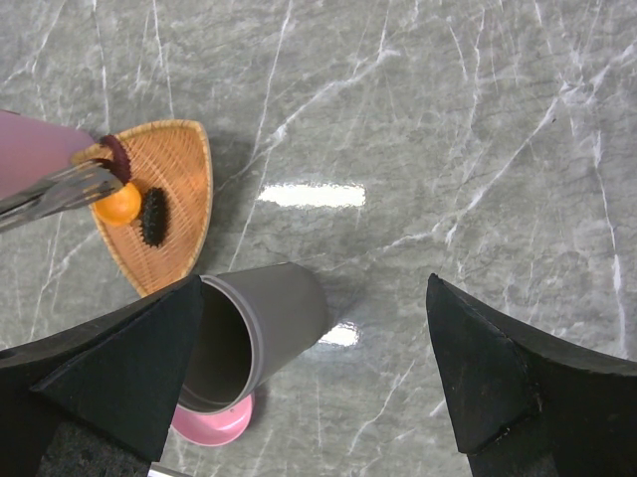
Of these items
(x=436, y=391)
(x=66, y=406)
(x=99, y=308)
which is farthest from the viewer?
(x=99, y=308)

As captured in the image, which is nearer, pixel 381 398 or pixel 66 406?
pixel 66 406

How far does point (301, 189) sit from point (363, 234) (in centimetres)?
8.7

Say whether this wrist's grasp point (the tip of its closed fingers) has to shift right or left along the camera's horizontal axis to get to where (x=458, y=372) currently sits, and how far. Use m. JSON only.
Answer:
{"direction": "right", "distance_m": 0.044}

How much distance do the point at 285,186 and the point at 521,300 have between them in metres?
0.269

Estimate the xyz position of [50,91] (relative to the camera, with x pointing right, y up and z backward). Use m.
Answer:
(-0.404, 0.212, -0.568)

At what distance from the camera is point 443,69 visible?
38.3cm

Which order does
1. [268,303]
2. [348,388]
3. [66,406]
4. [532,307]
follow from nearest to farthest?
[66,406], [268,303], [532,307], [348,388]

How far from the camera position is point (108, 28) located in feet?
1.727

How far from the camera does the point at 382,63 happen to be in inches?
15.87

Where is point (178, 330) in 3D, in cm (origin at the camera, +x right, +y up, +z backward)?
(-4.8, -3.0, -12.6)

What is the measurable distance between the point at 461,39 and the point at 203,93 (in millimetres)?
299

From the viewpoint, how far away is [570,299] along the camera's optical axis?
0.351 meters

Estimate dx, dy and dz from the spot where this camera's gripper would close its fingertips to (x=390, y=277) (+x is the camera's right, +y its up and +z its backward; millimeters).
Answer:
(72, -25, -257)

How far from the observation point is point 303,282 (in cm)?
39.7

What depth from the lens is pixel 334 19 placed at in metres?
0.419

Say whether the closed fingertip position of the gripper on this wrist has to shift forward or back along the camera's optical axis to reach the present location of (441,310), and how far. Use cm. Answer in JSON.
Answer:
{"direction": "back", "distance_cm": 2.1}

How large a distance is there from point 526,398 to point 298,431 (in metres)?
0.425

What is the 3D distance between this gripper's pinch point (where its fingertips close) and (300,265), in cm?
28.7

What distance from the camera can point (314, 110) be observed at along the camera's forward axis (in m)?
0.429

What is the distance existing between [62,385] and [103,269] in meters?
0.537

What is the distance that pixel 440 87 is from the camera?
15.14 inches

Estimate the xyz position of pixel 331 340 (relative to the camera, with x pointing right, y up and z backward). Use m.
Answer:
(0.007, -0.114, -0.429)

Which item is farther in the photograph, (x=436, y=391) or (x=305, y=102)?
(x=305, y=102)

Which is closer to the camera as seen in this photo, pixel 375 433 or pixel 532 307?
pixel 532 307

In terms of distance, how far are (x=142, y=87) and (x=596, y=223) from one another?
53.9cm

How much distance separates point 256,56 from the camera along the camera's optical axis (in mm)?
452
